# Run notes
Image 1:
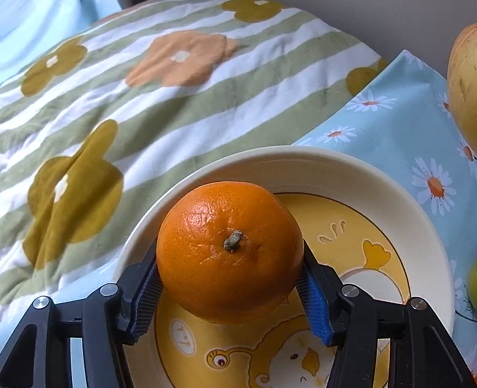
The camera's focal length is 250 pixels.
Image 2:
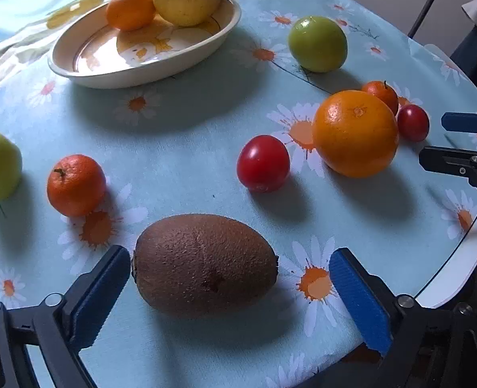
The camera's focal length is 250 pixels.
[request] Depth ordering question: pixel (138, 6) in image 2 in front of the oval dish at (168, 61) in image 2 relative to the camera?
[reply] No.
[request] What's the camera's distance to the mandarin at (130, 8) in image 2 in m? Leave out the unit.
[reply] 0.182
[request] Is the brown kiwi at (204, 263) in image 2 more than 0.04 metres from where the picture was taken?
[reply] Yes.
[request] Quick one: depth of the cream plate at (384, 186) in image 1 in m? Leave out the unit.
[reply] 0.135
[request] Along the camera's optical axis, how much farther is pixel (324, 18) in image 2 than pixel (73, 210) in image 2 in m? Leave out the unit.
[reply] 0.050
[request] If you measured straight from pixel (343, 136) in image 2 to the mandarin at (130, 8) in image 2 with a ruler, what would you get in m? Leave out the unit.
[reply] 0.237
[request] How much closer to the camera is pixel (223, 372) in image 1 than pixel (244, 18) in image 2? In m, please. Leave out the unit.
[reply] 0.133
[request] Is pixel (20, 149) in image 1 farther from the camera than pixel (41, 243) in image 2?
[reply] Yes.
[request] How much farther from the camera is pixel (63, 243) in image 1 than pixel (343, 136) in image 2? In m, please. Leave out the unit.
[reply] 0.194
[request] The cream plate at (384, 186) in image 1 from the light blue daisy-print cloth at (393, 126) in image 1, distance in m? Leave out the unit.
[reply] 0.108
